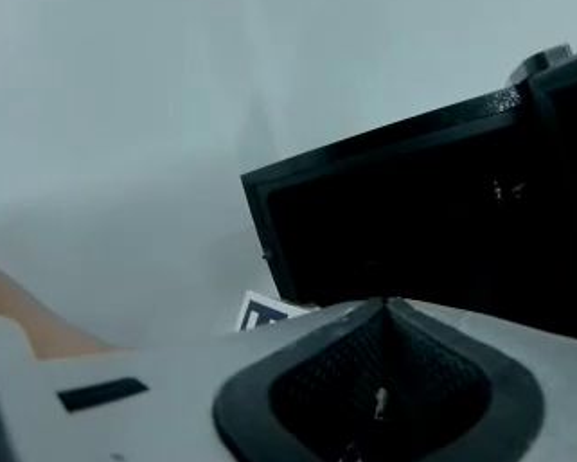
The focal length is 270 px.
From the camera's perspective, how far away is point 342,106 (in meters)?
0.587

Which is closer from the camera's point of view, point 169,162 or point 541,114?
point 541,114

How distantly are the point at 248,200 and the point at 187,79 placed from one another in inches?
20.39

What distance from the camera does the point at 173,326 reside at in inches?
24.87

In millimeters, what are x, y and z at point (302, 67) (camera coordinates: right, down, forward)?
(15, -405, 615)

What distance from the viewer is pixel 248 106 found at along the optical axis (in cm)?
74.7

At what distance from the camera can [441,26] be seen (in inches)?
15.39

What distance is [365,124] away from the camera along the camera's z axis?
1.861ft

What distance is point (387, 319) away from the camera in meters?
0.100

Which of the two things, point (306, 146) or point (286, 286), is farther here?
point (306, 146)

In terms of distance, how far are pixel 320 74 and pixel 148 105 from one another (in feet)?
1.393

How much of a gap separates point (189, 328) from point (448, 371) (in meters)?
0.673

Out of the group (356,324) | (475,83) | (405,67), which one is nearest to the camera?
(356,324)

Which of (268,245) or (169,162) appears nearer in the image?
(268,245)

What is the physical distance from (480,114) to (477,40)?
1.184 feet

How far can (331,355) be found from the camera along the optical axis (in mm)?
84

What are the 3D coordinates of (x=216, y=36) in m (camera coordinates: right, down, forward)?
(-0.266, -0.582, 0.750)

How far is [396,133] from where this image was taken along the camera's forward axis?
25.6 cm

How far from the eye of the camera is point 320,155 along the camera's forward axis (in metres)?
0.321

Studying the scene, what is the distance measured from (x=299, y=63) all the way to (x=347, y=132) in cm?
22.6

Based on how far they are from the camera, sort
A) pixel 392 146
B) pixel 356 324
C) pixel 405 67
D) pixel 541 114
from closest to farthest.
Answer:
pixel 356 324
pixel 541 114
pixel 392 146
pixel 405 67

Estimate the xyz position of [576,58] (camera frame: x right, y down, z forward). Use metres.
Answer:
(0.161, -0.096, 0.077)

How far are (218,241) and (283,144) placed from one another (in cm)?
30.1
